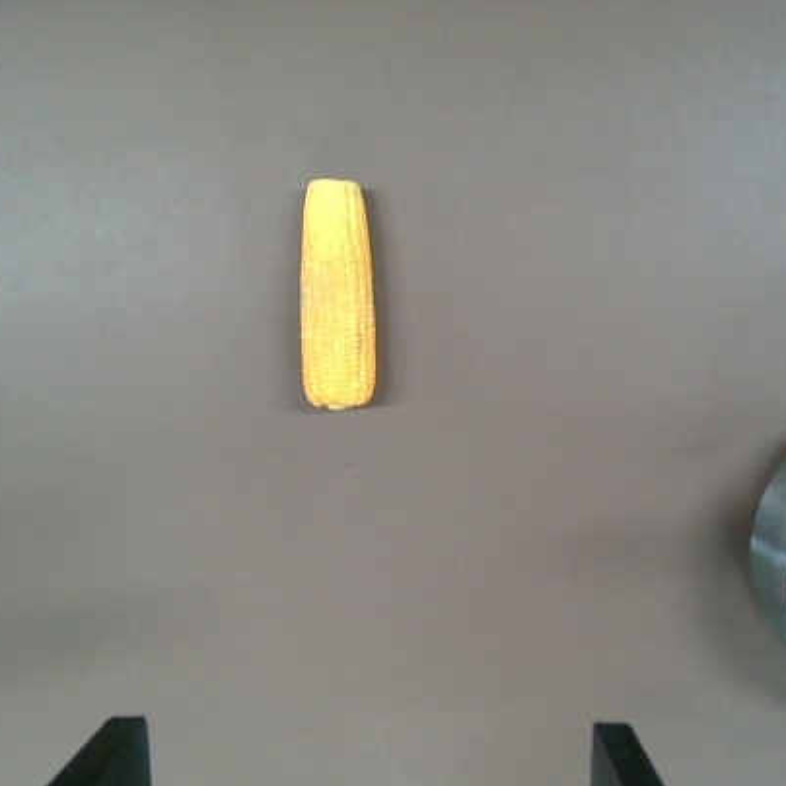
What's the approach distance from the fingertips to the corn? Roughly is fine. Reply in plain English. Something like 0.37 m.
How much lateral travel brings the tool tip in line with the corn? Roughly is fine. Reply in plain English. My estimate is 0.05 m left.
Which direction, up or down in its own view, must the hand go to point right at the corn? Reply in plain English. Up, as the camera sees it.
